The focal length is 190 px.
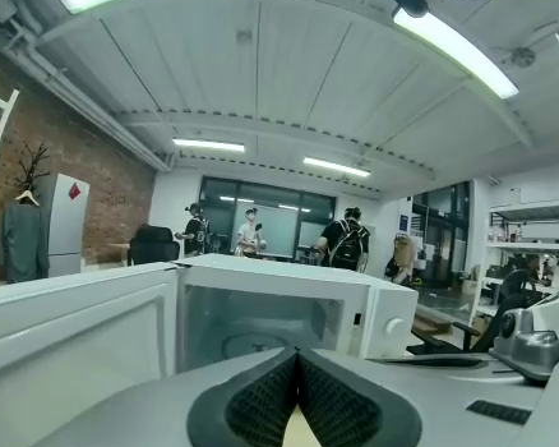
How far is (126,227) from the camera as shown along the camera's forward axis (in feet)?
11.15

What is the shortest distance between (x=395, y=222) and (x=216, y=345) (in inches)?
199.02

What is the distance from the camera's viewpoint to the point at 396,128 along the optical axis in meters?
2.37

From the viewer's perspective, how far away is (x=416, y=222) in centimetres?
423.4

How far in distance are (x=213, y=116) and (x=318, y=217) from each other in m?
2.96

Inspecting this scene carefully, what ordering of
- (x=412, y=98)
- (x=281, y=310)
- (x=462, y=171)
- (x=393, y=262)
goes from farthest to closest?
(x=393, y=262)
(x=462, y=171)
(x=412, y=98)
(x=281, y=310)

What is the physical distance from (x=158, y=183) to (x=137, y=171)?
68.5 centimetres

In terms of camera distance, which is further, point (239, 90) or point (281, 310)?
point (239, 90)

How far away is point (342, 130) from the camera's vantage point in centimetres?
277.8

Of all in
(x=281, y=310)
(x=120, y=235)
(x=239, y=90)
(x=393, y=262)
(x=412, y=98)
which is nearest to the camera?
(x=281, y=310)

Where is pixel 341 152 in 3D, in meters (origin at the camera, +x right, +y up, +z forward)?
(1.002, 1.199, 3.091)

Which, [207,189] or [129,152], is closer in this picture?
[129,152]

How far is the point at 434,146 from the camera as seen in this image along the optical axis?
2.42 meters

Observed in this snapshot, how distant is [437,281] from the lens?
3.89 m

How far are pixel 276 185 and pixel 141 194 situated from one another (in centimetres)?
299.2

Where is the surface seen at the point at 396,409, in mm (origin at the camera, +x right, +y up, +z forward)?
(34, -53, 34)

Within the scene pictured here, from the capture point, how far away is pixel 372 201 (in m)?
4.43

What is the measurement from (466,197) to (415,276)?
2.42 m

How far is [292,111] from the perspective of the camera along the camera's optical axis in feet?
8.43

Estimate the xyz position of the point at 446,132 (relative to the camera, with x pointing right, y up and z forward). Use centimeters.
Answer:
(220.1, 134.6, 203.9)

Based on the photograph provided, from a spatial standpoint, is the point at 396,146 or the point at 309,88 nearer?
the point at 309,88

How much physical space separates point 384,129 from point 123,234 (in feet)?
15.86

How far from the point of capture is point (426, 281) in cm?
399.0
